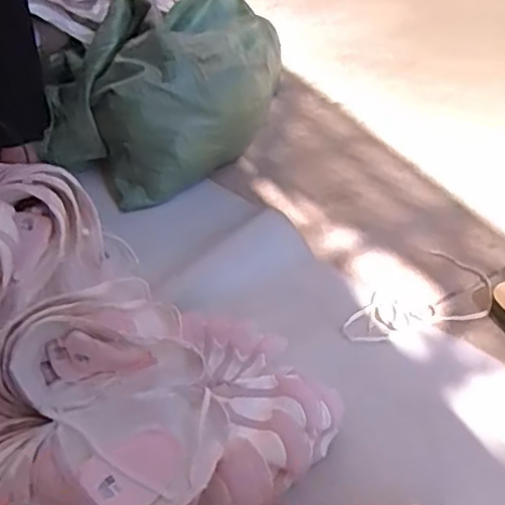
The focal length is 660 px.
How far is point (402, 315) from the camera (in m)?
1.091
